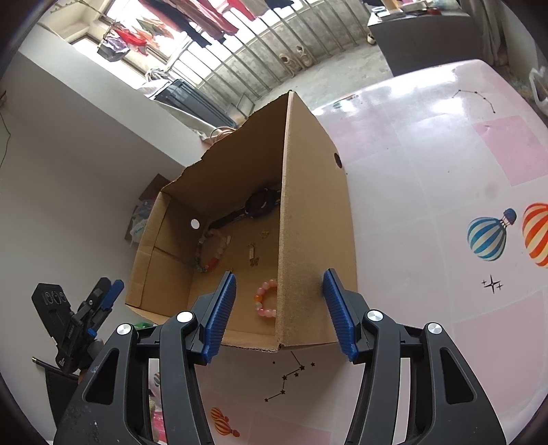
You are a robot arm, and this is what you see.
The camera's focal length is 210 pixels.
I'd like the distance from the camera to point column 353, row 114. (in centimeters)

roughly 26.0 cm

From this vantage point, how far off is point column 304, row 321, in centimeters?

roughly 10.1 cm

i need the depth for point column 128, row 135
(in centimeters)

roughly 79.3 cm

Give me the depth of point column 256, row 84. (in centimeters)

roughly 179.0 cm

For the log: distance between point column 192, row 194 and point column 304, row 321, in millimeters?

roughly 276 mm

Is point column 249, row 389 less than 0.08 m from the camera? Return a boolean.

false

